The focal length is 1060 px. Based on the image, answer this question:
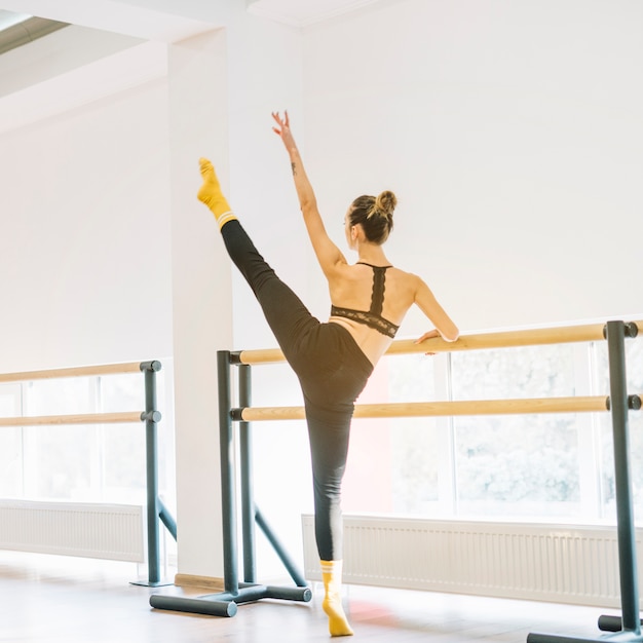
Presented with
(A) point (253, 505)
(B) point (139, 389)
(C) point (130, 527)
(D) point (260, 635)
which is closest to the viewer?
(D) point (260, 635)

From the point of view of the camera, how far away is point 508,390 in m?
4.84

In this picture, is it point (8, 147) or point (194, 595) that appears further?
point (8, 147)

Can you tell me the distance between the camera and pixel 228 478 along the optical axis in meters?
4.27

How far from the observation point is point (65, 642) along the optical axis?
11.9ft

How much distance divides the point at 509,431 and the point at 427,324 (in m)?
0.63

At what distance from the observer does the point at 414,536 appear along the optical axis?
410cm

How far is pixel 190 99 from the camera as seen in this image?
502 centimetres

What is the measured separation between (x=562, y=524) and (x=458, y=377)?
4.44 ft

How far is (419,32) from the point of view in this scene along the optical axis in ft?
15.6

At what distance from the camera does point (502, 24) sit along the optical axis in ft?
14.6

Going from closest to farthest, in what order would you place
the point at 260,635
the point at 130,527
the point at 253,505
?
the point at 260,635
the point at 253,505
the point at 130,527

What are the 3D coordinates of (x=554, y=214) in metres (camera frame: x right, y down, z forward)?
(0.94, -0.43, 4.27)

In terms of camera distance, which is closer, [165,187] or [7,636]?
[7,636]

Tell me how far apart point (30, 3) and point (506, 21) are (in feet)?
6.72

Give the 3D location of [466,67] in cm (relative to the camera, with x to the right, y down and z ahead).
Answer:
(63, -110, 458)

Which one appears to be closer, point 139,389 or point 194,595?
point 194,595

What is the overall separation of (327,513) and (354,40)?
246 centimetres

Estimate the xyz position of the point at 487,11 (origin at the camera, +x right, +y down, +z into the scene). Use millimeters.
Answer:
(707, -1320, 4523)

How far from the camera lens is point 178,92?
508 centimetres

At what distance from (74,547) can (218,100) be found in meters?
2.43

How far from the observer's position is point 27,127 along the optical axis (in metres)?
6.96

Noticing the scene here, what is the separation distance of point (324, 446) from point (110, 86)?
10.9 feet
